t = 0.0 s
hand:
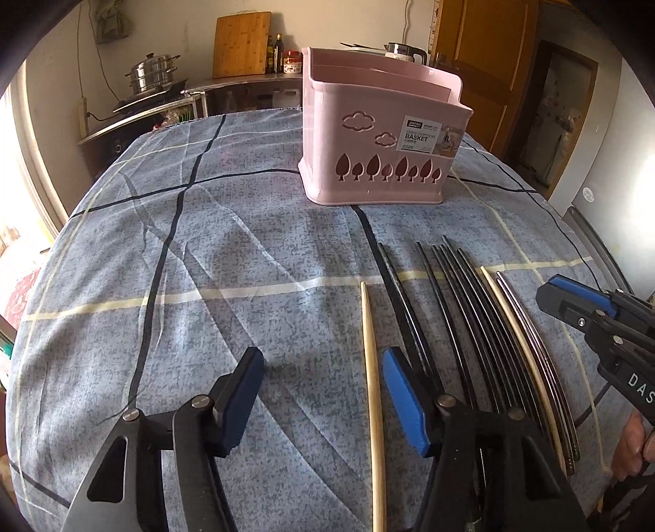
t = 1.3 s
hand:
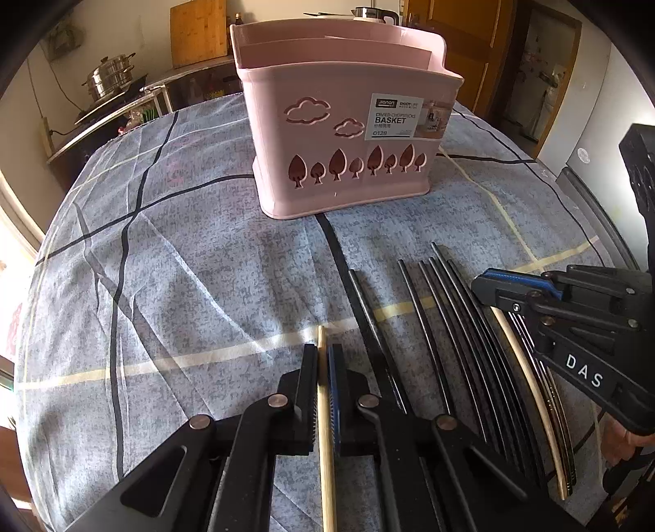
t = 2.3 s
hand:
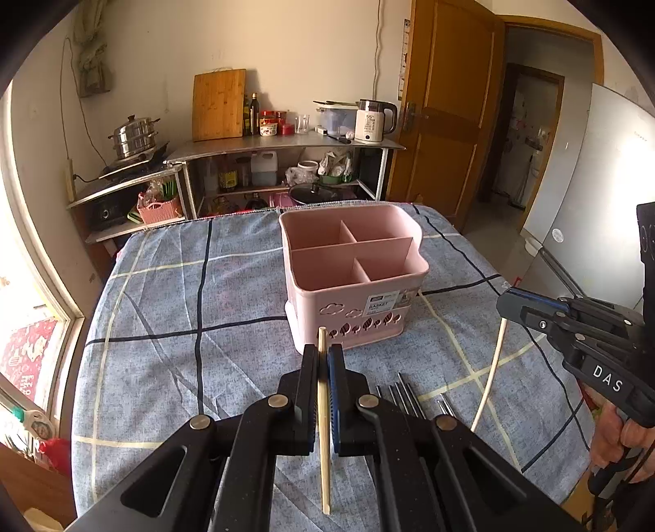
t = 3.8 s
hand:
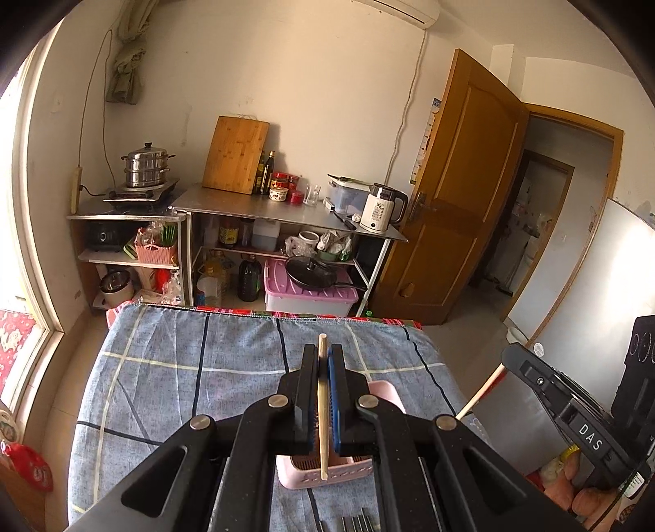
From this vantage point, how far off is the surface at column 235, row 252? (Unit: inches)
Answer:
about 59.9 inches
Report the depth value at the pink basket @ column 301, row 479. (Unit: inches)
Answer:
about 9.9 inches
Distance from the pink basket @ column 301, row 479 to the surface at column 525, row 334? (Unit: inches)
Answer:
about 114.1 inches
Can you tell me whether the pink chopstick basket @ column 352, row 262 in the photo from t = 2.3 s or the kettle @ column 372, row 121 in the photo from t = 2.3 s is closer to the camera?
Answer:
the pink chopstick basket
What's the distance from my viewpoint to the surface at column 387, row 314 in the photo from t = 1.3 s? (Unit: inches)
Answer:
about 5.4 inches
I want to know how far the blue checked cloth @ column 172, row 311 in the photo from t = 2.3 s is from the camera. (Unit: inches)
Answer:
about 12.6 inches
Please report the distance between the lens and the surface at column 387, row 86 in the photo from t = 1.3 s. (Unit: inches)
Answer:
about 4.2 inches
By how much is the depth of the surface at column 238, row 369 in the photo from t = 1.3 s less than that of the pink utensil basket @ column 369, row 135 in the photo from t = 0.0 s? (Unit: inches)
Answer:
2.0 inches
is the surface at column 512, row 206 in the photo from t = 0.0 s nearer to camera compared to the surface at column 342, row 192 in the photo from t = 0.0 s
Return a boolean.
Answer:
false
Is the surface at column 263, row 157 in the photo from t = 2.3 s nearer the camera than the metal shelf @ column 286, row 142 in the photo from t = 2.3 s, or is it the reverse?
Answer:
the metal shelf @ column 286, row 142 in the photo from t = 2.3 s
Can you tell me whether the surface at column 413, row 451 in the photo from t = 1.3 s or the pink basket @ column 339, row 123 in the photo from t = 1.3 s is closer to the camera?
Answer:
the surface at column 413, row 451 in the photo from t = 1.3 s
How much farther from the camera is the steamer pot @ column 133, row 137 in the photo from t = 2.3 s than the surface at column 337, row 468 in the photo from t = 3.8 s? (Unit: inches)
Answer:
22.6 inches
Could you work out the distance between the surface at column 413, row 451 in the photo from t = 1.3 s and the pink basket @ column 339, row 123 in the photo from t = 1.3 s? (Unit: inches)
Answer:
about 6.3 inches
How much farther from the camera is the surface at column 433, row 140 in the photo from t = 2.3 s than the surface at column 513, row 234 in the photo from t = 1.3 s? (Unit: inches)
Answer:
42.0 inches
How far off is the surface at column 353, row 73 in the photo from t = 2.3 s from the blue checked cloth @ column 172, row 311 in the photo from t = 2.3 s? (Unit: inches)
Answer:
about 65.0 inches
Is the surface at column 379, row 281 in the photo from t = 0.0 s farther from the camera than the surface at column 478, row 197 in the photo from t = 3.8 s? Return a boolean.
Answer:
false
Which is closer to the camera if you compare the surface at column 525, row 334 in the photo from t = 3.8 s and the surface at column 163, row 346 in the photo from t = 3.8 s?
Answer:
the surface at column 163, row 346 in the photo from t = 3.8 s
